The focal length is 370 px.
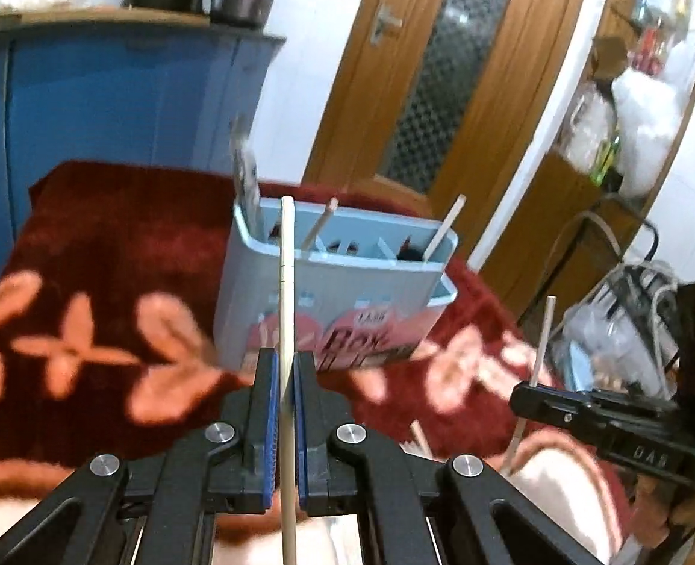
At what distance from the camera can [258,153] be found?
1.612 m

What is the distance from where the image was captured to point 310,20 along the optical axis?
49.30 inches

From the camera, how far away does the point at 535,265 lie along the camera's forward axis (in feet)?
3.805

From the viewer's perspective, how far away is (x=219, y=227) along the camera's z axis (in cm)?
39.1

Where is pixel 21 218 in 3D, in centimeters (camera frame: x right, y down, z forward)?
(-58.5, -11.1, 47.7)

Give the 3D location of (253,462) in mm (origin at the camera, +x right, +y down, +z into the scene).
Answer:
(-19, 40, 73)

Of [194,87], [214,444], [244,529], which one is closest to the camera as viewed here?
[214,444]

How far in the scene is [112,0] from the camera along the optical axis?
82.1 centimetres

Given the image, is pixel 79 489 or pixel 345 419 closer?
pixel 79 489

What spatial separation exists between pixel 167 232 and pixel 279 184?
225mm

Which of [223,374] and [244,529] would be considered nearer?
[244,529]

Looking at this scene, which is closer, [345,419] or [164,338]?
[345,419]

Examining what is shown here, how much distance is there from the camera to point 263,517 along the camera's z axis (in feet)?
0.605

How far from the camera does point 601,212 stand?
0.603 meters

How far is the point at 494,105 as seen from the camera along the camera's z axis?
1.345 metres

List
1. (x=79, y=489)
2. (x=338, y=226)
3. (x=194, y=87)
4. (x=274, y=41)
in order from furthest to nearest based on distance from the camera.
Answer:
(x=274, y=41)
(x=194, y=87)
(x=338, y=226)
(x=79, y=489)

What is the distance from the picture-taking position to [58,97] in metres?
0.440

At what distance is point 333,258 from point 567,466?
1.043 feet

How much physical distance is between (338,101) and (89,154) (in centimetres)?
109.5

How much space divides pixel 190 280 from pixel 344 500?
0.932ft

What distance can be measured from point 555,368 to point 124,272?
640 millimetres

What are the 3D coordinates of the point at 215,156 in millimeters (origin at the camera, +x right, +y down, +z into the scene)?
(-492, -479, 1289)

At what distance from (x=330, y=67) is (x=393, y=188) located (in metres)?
0.596
